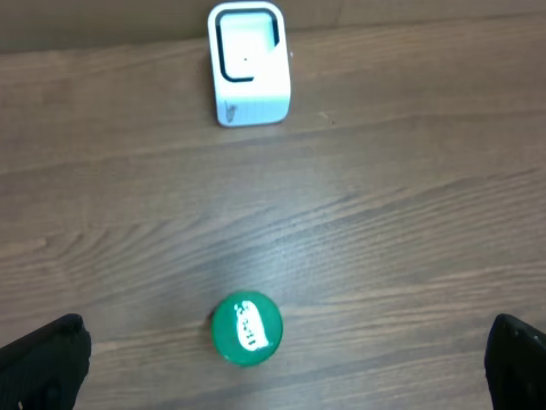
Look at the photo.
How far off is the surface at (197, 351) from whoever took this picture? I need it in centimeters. 39.9 cm.
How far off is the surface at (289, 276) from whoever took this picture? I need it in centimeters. 43.4 cm.
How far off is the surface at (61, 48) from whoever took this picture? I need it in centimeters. 48.7 cm.
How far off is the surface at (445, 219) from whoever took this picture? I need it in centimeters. 47.6 cm.
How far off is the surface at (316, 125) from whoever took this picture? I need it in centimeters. 49.4 cm.
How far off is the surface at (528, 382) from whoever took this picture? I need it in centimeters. 7.7 cm.
